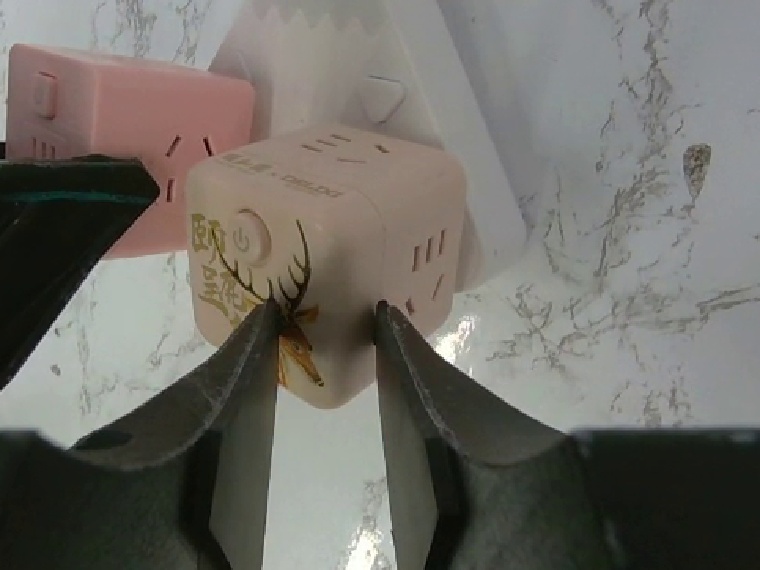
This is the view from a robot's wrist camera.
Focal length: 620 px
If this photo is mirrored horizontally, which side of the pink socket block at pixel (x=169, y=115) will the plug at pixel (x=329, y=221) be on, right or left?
left

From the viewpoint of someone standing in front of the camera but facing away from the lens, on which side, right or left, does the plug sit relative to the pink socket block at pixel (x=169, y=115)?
right

